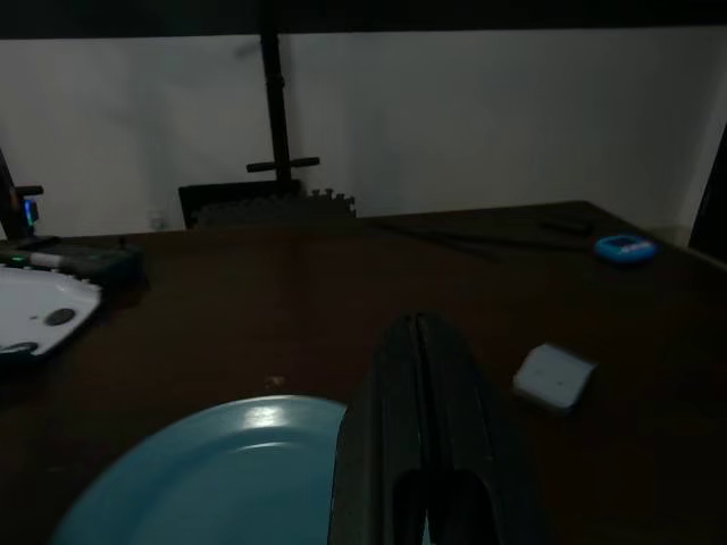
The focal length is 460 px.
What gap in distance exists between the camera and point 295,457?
310 millimetres

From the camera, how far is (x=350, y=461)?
7.2 cm

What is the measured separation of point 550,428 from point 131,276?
500 millimetres

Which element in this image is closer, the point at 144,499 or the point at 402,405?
the point at 402,405

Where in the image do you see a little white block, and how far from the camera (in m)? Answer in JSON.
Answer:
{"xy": [553, 376], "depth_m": 0.366}

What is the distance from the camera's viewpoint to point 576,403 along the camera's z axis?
35.0cm

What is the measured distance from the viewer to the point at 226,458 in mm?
312

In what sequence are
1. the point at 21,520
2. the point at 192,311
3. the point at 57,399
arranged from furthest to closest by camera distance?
the point at 192,311
the point at 57,399
the point at 21,520

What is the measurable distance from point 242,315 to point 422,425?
0.444m

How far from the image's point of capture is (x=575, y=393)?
34.9 centimetres

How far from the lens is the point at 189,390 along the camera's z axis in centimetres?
38.7

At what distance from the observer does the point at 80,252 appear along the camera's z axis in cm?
57.5

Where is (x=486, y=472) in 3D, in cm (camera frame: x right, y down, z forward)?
(1.8, 3.0, 6.8)

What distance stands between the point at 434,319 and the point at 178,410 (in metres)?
0.325

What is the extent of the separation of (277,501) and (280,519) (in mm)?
13

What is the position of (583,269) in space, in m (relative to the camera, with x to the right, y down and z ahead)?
(0.266, 0.004, 0.565)

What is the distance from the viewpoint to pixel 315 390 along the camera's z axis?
37.8 centimetres

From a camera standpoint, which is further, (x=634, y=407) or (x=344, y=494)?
(x=634, y=407)
